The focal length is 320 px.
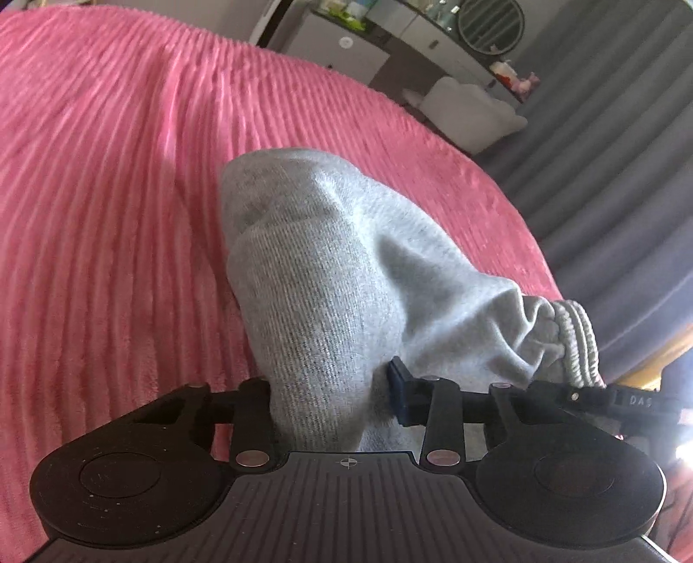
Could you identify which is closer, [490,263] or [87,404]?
[87,404]

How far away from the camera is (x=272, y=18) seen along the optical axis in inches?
39.73

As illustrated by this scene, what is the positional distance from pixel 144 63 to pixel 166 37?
0.292 ft

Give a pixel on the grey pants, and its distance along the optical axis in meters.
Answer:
[329,277], 0.111 meters

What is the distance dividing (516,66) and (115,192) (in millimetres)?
2055

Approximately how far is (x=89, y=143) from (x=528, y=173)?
1.580 metres

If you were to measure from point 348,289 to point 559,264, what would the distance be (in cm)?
129.5

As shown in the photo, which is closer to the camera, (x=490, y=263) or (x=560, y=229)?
(x=490, y=263)

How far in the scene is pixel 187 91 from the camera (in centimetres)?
23.4

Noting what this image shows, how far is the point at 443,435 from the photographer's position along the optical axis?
2.71 inches

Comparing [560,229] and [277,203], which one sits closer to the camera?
[277,203]

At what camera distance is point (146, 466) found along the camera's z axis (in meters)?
0.050

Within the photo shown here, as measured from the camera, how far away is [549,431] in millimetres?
62

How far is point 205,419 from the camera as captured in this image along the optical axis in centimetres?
7.9

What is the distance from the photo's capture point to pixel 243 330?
0.160 meters

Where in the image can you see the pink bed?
[108, 195]

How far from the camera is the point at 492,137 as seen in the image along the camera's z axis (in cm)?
126.8

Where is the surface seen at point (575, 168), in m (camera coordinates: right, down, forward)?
(0.972, -0.503, 1.071)

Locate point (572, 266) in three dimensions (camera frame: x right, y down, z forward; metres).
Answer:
(0.873, -0.074, 1.042)
